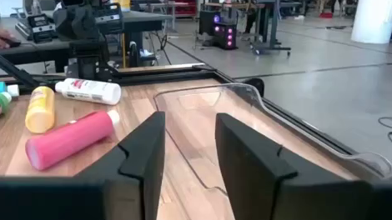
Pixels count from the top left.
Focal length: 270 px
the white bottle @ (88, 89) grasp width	4.8 cm
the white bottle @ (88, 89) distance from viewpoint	62.3 cm
